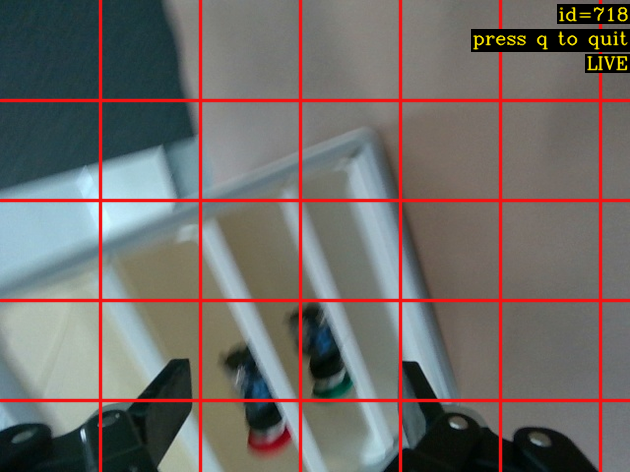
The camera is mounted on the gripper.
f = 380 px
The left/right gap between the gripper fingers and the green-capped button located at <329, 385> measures 0.020 metres to the right.
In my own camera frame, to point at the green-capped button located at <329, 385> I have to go down.
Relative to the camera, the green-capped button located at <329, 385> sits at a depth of 0.329 metres.
